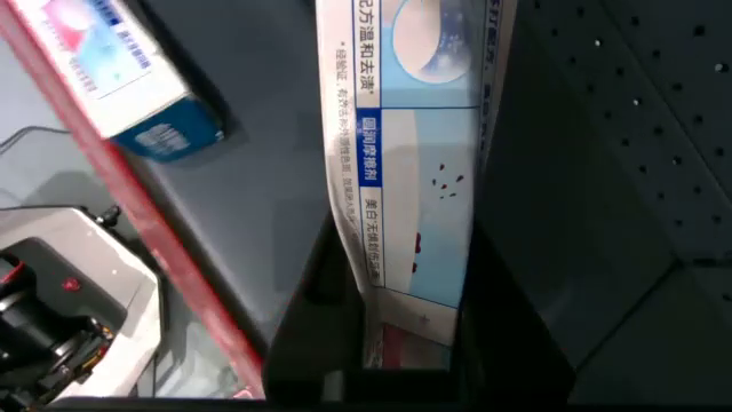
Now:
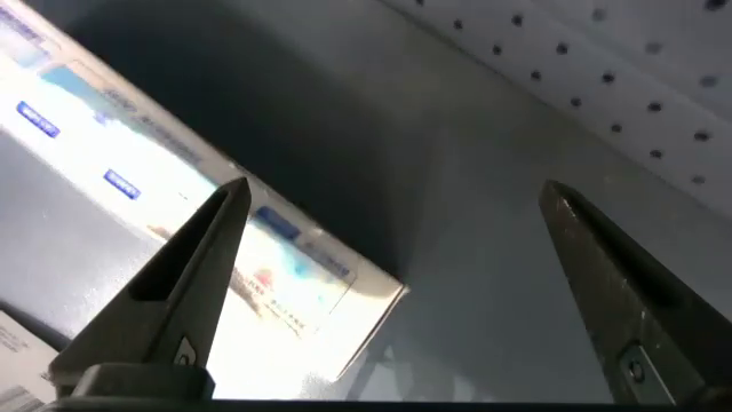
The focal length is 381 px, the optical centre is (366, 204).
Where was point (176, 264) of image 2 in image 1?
on the gripper
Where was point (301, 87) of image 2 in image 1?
out of view
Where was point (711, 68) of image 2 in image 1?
[656, 45]
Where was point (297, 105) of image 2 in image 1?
out of view
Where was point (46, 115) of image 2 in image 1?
out of view
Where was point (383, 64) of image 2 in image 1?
out of view
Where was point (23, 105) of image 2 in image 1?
out of view
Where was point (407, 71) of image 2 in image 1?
out of view
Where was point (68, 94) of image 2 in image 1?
out of view
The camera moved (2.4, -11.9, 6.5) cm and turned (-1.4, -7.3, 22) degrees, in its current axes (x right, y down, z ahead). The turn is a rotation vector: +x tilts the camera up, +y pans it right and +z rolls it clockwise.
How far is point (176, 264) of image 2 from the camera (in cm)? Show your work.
In image 1: it moves with the camera, so can't triangulate
Depth by eye ≈ 9.0 cm
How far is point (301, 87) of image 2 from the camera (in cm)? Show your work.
In image 1: out of view, so can't triangulate
Depth by eye ≈ 20.8 cm
